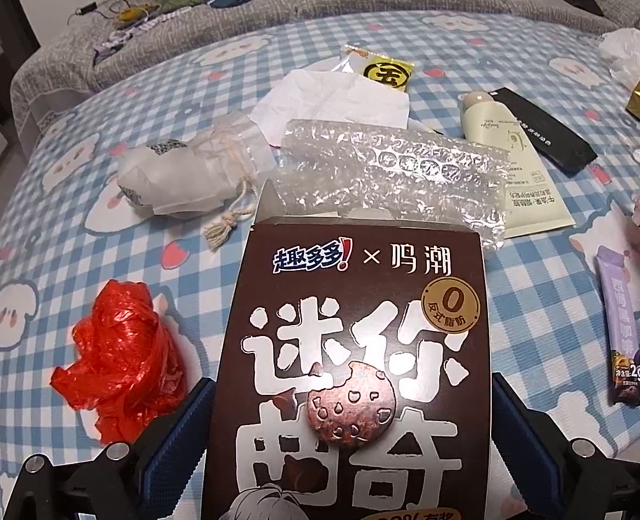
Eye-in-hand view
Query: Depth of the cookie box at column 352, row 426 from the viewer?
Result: 88 millimeters
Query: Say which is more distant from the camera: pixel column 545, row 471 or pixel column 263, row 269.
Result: Pixel column 263, row 269
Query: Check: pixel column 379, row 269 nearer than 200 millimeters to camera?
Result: Yes
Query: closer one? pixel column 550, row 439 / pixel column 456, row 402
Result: Pixel column 550, row 439
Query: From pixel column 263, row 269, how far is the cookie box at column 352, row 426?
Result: 61 millimeters
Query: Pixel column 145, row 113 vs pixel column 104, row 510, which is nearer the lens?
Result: Pixel column 104, row 510
